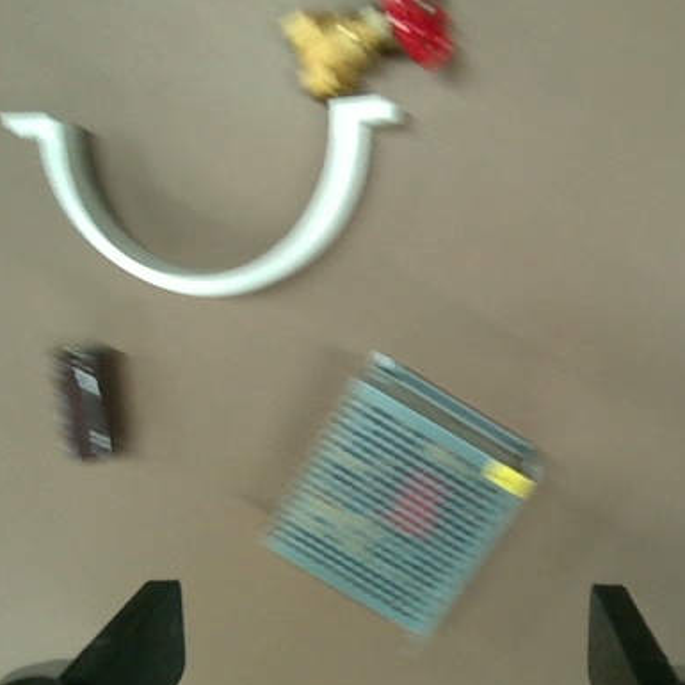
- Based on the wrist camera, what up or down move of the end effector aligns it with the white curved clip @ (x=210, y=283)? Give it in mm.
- In the tool frame, the up-or-down offset from the tool line to the white curved clip @ (x=210, y=283) is 84 millimetres up.
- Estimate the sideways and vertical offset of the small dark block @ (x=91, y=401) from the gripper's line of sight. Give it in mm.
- In its own frame, the gripper should go toward the small dark block @ (x=91, y=401) by 177 millimetres left and 20 millimetres up.
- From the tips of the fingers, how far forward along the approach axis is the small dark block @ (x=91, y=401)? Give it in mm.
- Projected onto the approach axis, the distance from the fingertips to the small dark block @ (x=91, y=401) comes to 217 millimetres.
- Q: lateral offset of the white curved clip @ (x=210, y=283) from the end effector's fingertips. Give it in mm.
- Centering the tool tip on the white curved clip @ (x=210, y=283) calls for a sideways translation of 102 millimetres left.
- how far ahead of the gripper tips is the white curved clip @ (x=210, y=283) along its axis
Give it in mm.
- Depth-wise, along the approach, the white curved clip @ (x=210, y=283) lies in front of the fingers by 198 millimetres.
